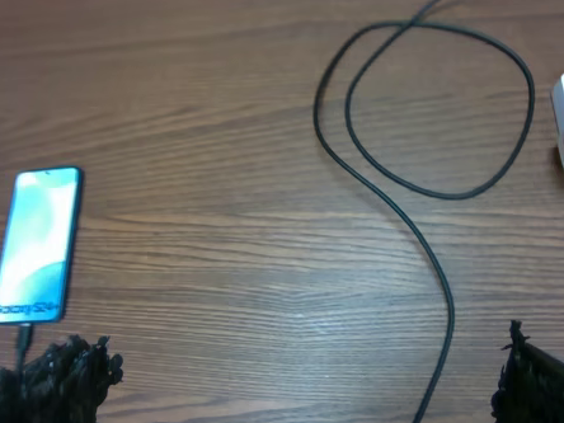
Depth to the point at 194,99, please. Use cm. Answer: Depth: 45.2 centimeters.
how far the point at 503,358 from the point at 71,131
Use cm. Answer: The distance is about 48.6 centimeters.
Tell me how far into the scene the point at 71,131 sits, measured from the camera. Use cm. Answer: Somewhere near 47.3 centimeters.
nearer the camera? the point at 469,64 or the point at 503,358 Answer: Should be the point at 503,358.
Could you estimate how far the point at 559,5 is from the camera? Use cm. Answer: Approximately 39.5 centimeters.
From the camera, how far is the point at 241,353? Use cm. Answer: It's 36.1 centimeters away.
